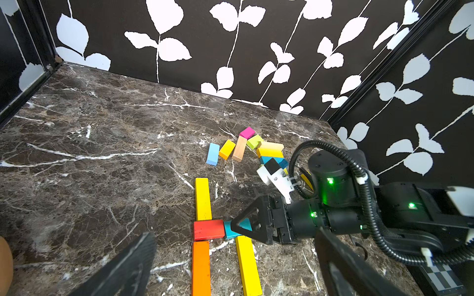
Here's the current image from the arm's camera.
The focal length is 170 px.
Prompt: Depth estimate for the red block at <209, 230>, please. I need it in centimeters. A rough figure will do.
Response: It's 32 centimeters away.

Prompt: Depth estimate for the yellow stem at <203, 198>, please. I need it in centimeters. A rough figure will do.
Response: It's 36 centimeters away.

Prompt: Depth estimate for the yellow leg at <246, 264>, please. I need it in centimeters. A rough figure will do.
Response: It's 31 centimeters away.

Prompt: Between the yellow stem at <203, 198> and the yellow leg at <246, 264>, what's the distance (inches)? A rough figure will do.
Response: Estimated: 6 inches.

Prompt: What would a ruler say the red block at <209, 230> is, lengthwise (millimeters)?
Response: It's 60 millimeters long.

